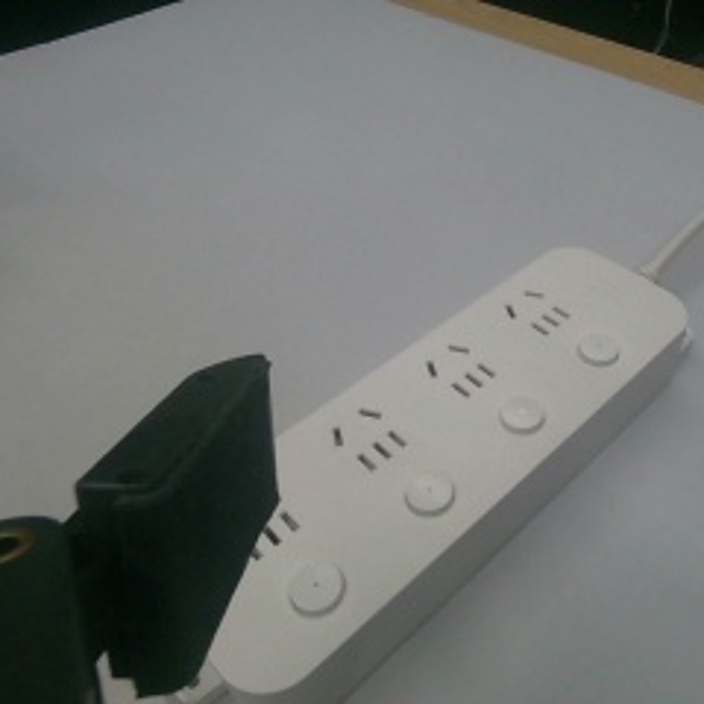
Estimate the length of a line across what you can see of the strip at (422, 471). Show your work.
Actual span ≈ 7.2 cm
Edges: (345, 392), (497, 546)
Apparent span = √((497 - 345)² + (546 - 392)²) = 216 px
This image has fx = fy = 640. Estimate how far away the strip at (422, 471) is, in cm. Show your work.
Distance from the camera = focal length · actual span / apparent span = 640 · 7.2 / 216 = 21.3 cm
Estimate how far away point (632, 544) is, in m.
0.213
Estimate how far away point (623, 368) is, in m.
0.225
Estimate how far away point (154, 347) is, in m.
0.280
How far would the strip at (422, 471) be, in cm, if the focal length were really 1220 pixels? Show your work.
Distance from the camera = focal length · actual span / apparent span = 1220 · 7.2 / 216 = 40.7 cm
